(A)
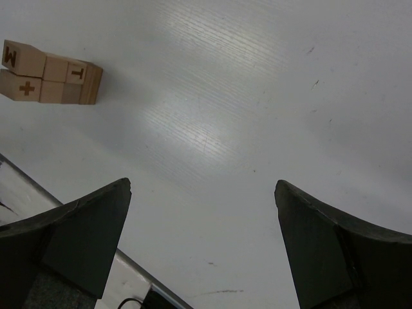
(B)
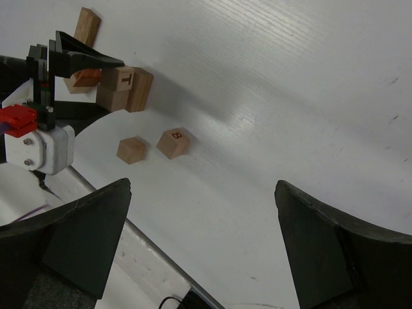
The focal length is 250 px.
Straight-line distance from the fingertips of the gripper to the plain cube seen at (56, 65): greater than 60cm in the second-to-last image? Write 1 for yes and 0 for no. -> 0
